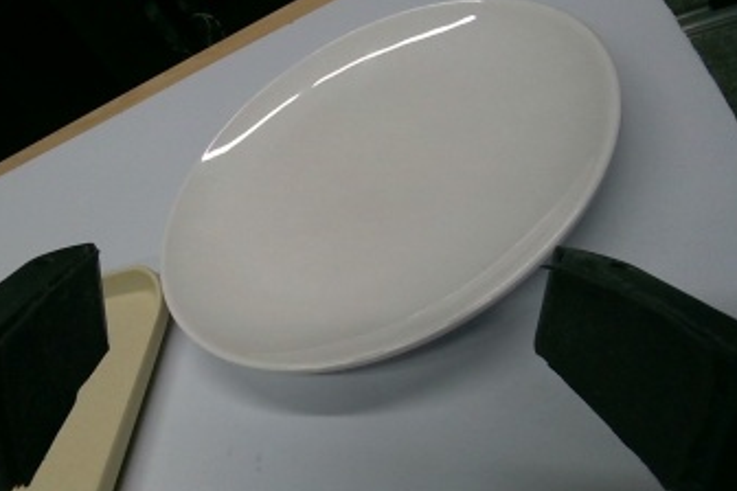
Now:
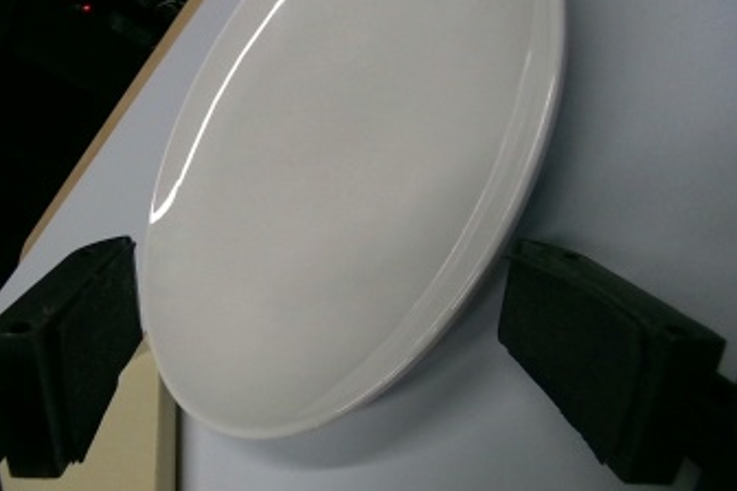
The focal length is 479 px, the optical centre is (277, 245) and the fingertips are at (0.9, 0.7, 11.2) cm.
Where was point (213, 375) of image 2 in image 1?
[218, 306]
